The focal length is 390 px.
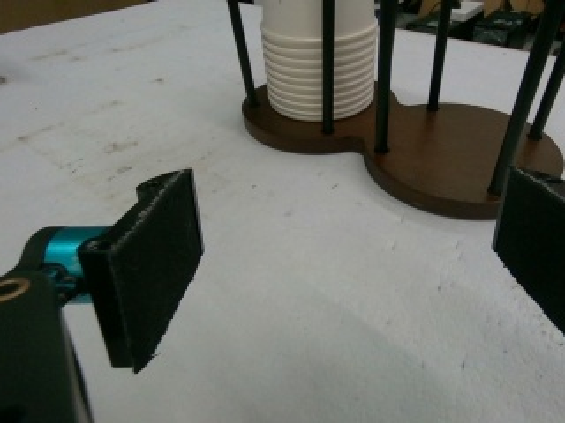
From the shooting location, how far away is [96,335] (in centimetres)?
15.1

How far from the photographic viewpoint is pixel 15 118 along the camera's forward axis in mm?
310

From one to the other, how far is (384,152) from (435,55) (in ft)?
0.237

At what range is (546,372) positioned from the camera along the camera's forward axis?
4.66 inches

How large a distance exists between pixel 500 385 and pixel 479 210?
8.1 centimetres

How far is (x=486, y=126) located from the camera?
220 mm

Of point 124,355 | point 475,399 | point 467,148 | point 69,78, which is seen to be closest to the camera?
point 124,355

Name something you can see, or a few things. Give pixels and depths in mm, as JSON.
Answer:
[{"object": "holder", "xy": [456, 163], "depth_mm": 194}, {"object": "cups", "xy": [318, 67], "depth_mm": 218}]

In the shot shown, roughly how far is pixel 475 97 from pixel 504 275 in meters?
0.178

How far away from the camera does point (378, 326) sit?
0.456 ft

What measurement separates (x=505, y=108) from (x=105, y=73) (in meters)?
0.350

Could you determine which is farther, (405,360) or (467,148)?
(467,148)

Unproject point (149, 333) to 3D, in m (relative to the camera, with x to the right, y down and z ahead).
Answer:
(-0.027, 0.025, 0.080)

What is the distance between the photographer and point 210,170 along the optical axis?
23.1 centimetres

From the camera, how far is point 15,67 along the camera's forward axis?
40.3 centimetres

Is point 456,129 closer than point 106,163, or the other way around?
point 456,129

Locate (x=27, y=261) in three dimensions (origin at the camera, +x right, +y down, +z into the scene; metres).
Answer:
(-0.050, 0.010, 0.081)

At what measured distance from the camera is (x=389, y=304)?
0.479 feet
